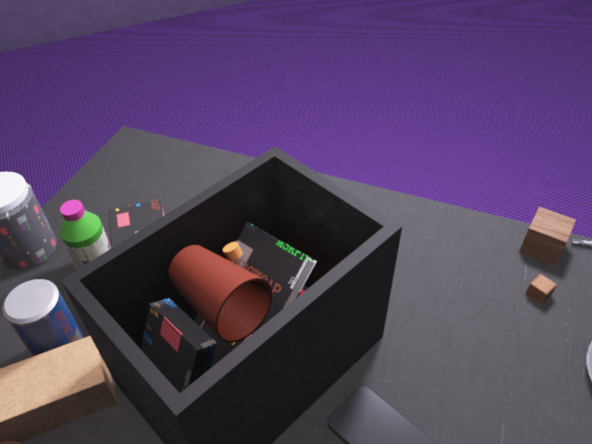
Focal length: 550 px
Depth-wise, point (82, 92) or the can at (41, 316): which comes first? can at (41, 316)
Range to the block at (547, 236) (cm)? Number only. 80.2
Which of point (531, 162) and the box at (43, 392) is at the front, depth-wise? box at (43, 392)
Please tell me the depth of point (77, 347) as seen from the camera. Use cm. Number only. 67.6
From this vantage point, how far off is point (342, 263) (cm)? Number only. 55.6
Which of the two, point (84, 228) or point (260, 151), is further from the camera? point (260, 151)
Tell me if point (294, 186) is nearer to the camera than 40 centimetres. Nope
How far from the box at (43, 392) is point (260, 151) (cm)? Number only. 160.5
